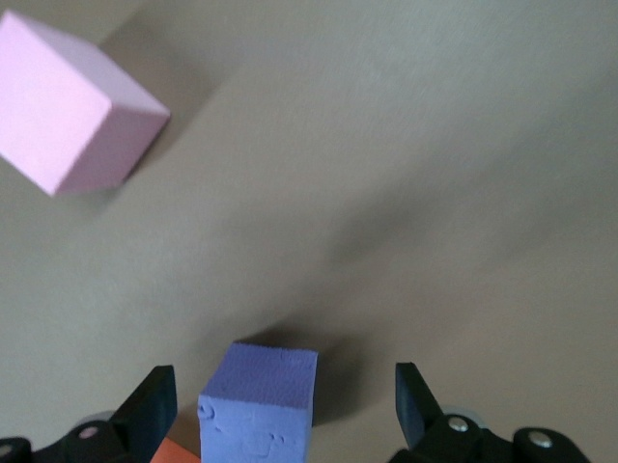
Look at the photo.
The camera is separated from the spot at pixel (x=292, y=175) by 23 centimeters.
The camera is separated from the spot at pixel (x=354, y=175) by 22 centimeters.
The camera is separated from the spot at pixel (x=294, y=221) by 23 centimeters.
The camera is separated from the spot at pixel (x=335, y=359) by 25 centimeters.
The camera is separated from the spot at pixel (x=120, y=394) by 27 centimeters.
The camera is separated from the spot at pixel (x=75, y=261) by 25 centimeters.
